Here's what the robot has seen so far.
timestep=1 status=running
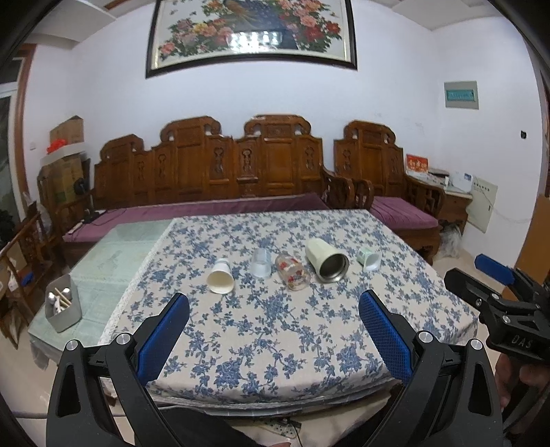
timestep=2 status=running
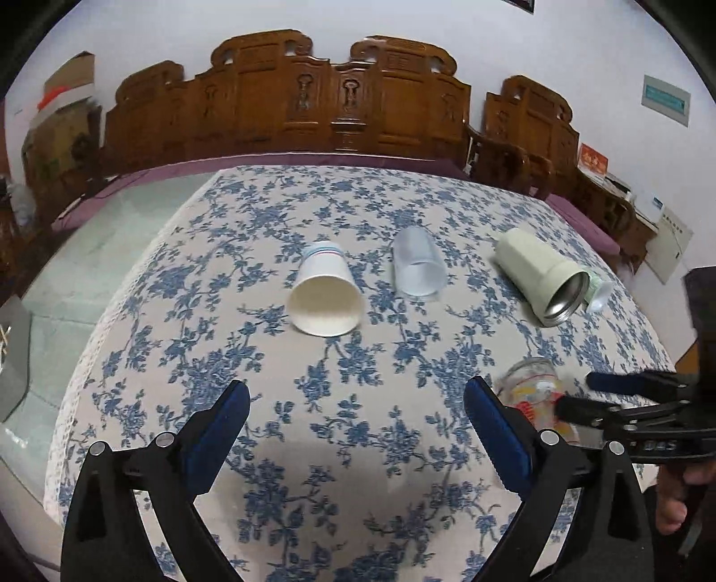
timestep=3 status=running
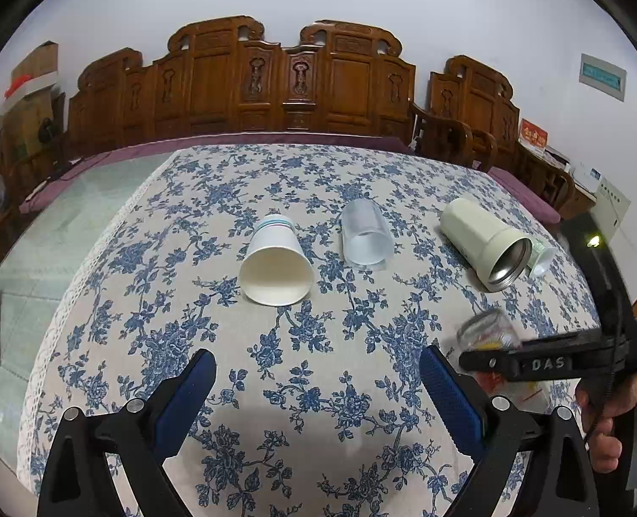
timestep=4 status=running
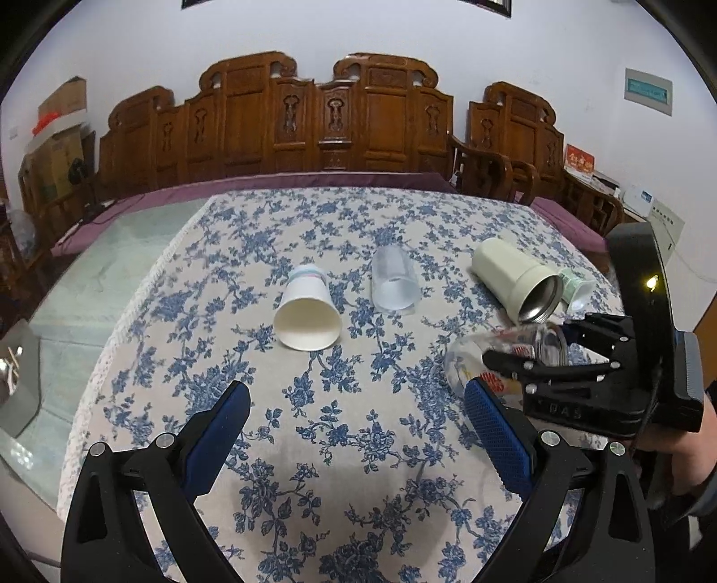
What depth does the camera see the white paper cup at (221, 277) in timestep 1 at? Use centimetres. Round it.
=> I'd estimate 50 centimetres.
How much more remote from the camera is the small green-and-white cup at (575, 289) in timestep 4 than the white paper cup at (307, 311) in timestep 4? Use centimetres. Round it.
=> Depth difference is 7 centimetres.
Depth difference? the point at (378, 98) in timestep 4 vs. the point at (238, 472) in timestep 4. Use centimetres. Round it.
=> The point at (378, 98) in timestep 4 is farther by 88 centimetres.
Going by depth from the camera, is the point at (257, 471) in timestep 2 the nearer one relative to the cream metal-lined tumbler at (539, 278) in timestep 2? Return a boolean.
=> True
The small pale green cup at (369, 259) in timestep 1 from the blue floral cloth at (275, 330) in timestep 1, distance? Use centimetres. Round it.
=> About 35 centimetres apart.
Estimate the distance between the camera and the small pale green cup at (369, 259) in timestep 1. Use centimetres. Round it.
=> Depth: 58 centimetres.
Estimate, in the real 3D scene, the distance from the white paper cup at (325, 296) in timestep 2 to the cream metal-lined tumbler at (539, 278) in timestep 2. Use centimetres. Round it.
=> Close to 25 centimetres.
